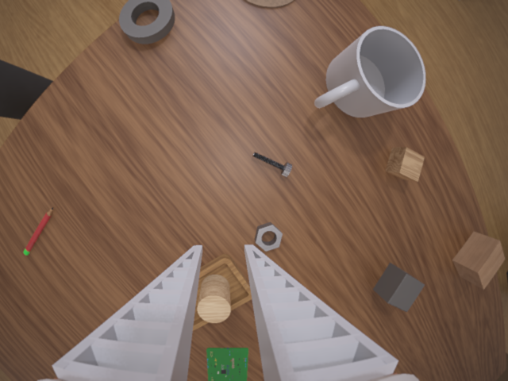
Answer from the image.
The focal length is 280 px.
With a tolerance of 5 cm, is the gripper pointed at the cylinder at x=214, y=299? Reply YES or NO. NO.
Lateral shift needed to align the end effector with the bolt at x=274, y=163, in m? Right: 0.052 m.
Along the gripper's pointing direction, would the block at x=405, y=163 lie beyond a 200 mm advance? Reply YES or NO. NO.
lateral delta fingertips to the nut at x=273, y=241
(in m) Right: 0.054 m.
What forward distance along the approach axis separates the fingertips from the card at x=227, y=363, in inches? Approx. 4.8 in.
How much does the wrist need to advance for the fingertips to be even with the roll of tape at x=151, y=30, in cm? Approx. 13.1 cm.
